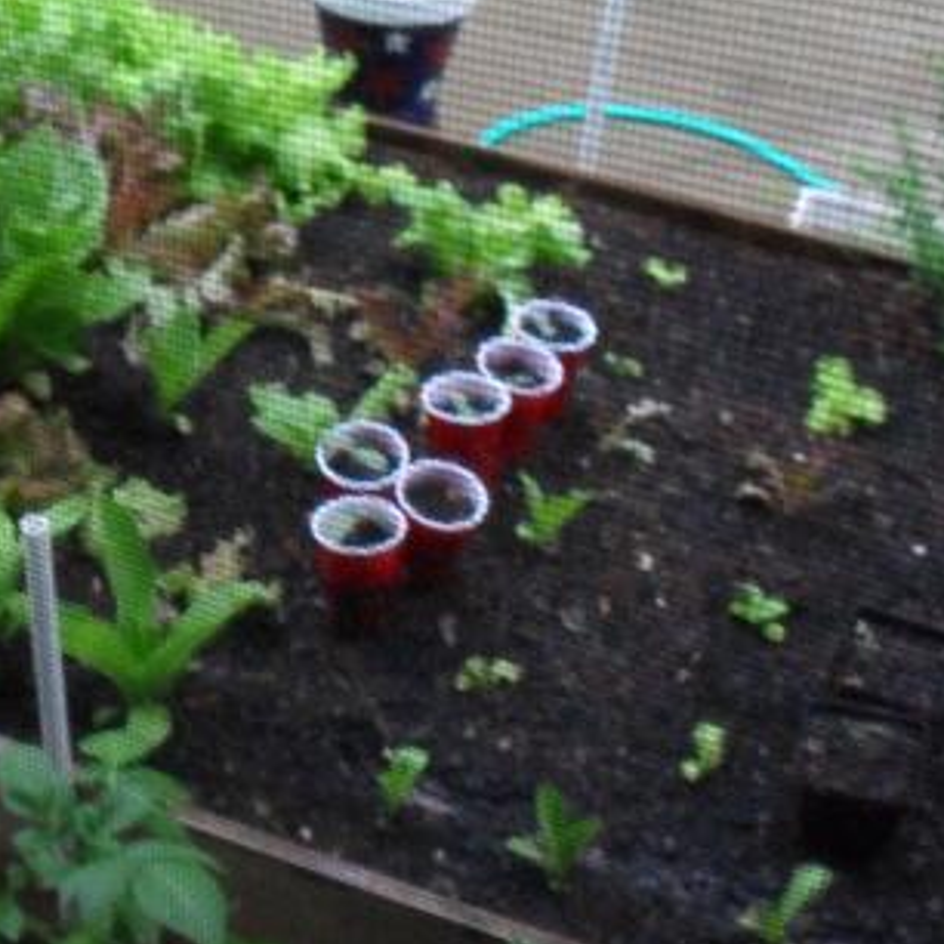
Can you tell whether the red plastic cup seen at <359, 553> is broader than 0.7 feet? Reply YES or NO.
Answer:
NO
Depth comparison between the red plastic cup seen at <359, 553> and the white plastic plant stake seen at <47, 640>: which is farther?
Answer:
the red plastic cup
